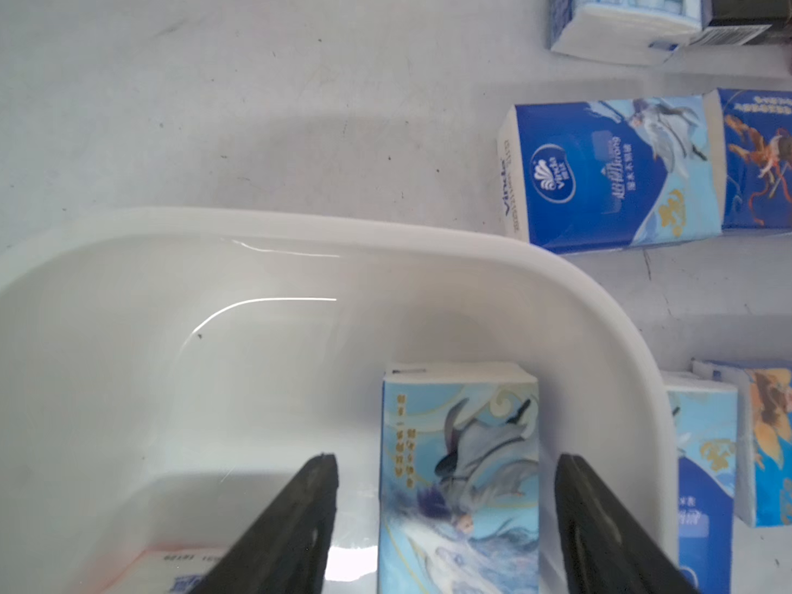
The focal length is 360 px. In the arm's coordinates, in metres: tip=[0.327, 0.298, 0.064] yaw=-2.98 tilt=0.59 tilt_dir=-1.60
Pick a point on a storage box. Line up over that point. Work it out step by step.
Storage box: pixel (335, 225)
Where the gripper would land: (444, 456)
Offset right in the image ~ -0.029 m
Offset up in the image ~ 0.057 m
Image right, in the arm's axes = (cos(yaw), sin(yaw)) = (cos(-2.98), sin(-2.98)) = (-0.987, -0.161)
Image up, in the arm's axes = (-sin(yaw), cos(yaw)) = (0.161, -0.987)
Move = offset right * image right + offset up * image up = -0.029 * (-0.987, -0.161) + 0.057 * (0.161, -0.987) = (0.038, -0.052) m
New position = tip + move = (0.327, 0.298) + (0.038, -0.052) = (0.365, 0.246) m
Length of the move = sqrt(0.038**2 + (-0.052)**2) = 0.064 m
Lined up before the move (within 0.02 m)? 0.064 >= 0.02, so no
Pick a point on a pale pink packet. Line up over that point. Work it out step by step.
Pale pink packet: pixel (165, 571)
Where the gripper would land: (444, 456)
Offset right in the image ~ -0.091 m
Offset up in the image ~ -0.042 m
Image right, in the arm's axes = (cos(yaw), sin(yaw)) = (cos(-2.98), sin(-2.98)) = (-0.987, -0.161)
Image up, in the arm's axes = (-sin(yaw), cos(yaw)) = (0.161, -0.987)
Move = offset right * image right + offset up * image up = -0.091 * (-0.987, -0.161) + (-0.042) * (0.161, -0.987) = (0.083, 0.056) m
New position = tip + move = (0.327, 0.298) + (0.083, 0.056) = (0.410, 0.354) m
Length of the move = sqrt(0.083**2 + 0.056**2) = 0.100 m
Lined up before the move (within 0.02 m)? 0.100 >= 0.02, so no
